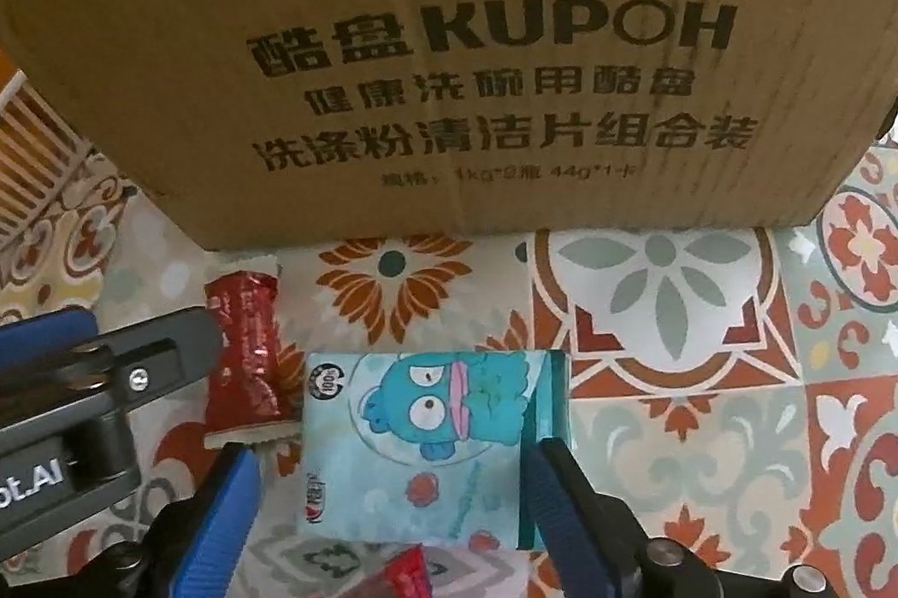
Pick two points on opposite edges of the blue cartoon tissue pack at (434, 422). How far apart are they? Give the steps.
True span ≈ 4.8 cm
Edge pixels: (434, 353), (434, 543)
Span in pixels = 543 - 353 = 190 px
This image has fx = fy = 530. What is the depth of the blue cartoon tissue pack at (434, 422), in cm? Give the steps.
Distance from the camera = focal length × true span / span in pixels = 530 × 4.8 / 190 = 13.4 cm
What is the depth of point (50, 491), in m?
0.06
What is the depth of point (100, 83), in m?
0.11
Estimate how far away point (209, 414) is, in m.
0.16
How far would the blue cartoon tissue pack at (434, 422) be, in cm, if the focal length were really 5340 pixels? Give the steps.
Distance from the camera = focal length × true span / span in pixels = 5340 × 4.8 / 190 = 134.9 cm
